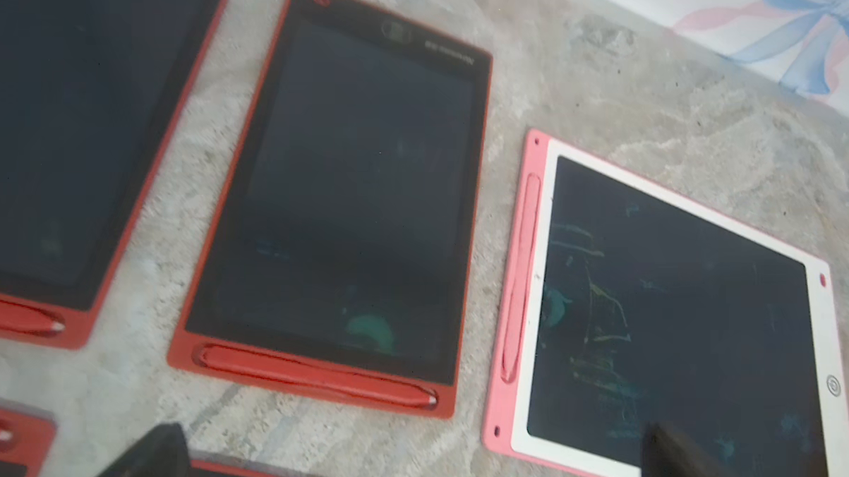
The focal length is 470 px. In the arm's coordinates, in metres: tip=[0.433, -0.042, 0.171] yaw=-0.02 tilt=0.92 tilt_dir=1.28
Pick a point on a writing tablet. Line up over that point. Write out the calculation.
Writing tablet: pixel (328, 291)
Where the gripper would land: (311, 412)
Gap right in the image ~ 0.003 m
Gap up in the image ~ 0.053 m
Image right, in the arm's axes = (cos(yaw), sin(yaw)) = (cos(-0.02), sin(-0.02)) = (1.000, -0.020)
Image up, in the arm's axes = (-sin(yaw), cos(yaw)) = (0.020, 1.000)
Move = gap right * image right + gap up * image up = 0.003 * (1.000, -0.020) + 0.053 * (0.020, 1.000) = (0.004, 0.053) m
Goal = tip + move = (0.433, -0.042) + (0.004, 0.053) = (0.437, 0.011) m
Length of the move = sqrt(0.004**2 + 0.053**2) = 0.053 m
Lined up already (within 0.02 m)? 0.053 >= 0.02, so no
